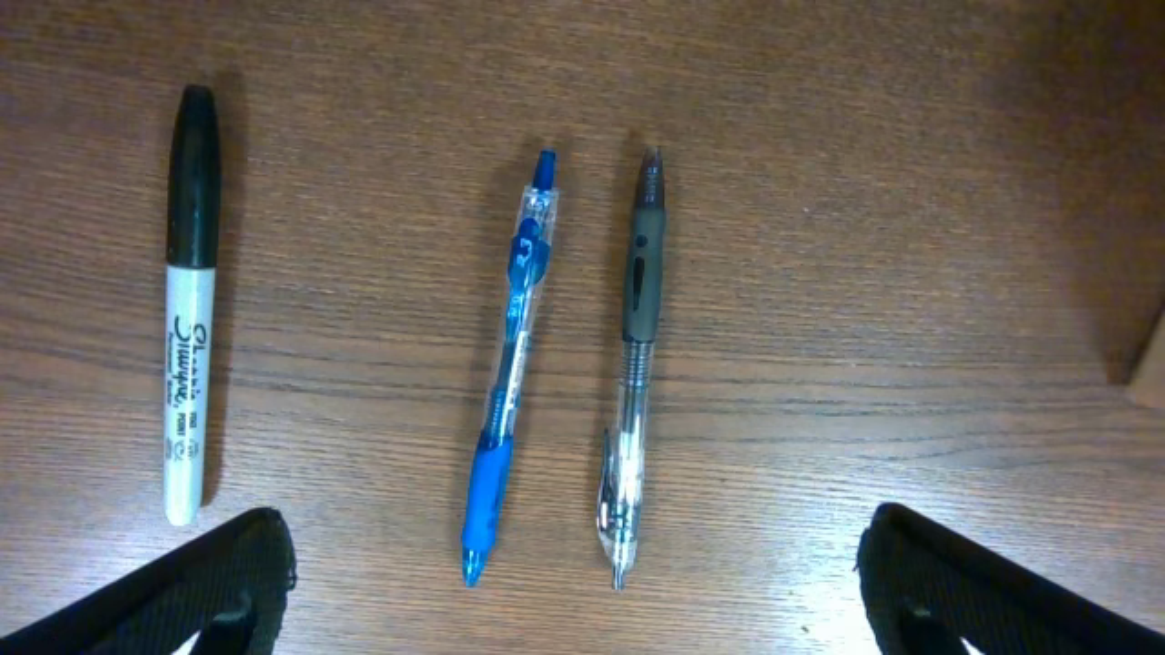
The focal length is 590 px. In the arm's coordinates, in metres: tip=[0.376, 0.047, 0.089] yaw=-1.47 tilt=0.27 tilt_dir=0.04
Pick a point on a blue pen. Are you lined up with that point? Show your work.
Blue pen: at (539, 197)
Where the gripper would land: (576, 375)
Gap right in the picture ≈ -0.010 m
Gap up in the picture ≈ 0.055 m
Picture right, in the arm's axes = (cos(yaw), sin(yaw)) = (cos(-1.47), sin(-1.47)) = (0.101, -0.995)
Picture up, in the arm's axes = (-sin(yaw), cos(yaw)) = (0.995, 0.101)
Move = gap right × picture right + gap up × picture up = -0.010 × (0.101, -0.995) + 0.055 × (0.995, 0.101) = (0.054, 0.016) m
New position = tip + move = (0.376, 0.047) + (0.054, 0.016) = (0.430, 0.063) m
Length of the move = √(0.054² + 0.016²) = 0.056 m
Lined up (within 0.02 m)? 0.056 ≥ 0.02, so no
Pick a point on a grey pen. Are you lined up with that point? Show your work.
Grey pen: at (625, 439)
Where the gripper would land: (576, 375)
Gap right in the picture ≈ 0.016 m
Gap up in the picture ≈ -0.020 m
Picture right, in the arm's axes = (cos(yaw), sin(yaw)) = (cos(-1.47), sin(-1.47)) = (0.101, -0.995)
Picture up, in the arm's axes = (-sin(yaw), cos(yaw)) = (0.995, 0.101)
Move = gap right × picture right + gap up × picture up = 0.016 × (0.101, -0.995) + (-0.020) × (0.995, 0.101) = (-0.018, -0.018) m
New position = tip + move = (0.376, 0.047) + (-0.018, -0.018) = (0.358, 0.029) m
Length of the move = √((-0.018)² + (-0.018)²) = 0.025 m
Lined up (within 0.02 m)? 0.025 ≥ 0.02, so no
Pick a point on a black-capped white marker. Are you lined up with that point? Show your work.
Black-capped white marker: at (195, 166)
Where the gripper would land: (576, 375)
Gap right in the picture ≈ -0.107 m
Gap up in the picture ≈ 0.064 m
Picture right, in the arm's axes = (cos(yaw), sin(yaw)) = (cos(-1.47), sin(-1.47)) = (0.101, -0.995)
Picture up, in the arm's axes = (-sin(yaw), cos(yaw)) = (0.995, 0.101)
Move = gap right × picture right + gap up × picture up = -0.107 × (0.101, -0.995) + 0.064 × (0.995, 0.101) = (0.053, 0.113) m
New position = tip + move = (0.376, 0.047) + (0.053, 0.113) = (0.429, 0.160) m
Length of the move = √(0.053² + 0.113²) = 0.125 m
Lined up (within 0.02 m)? 0.125 ≥ 0.02, so no
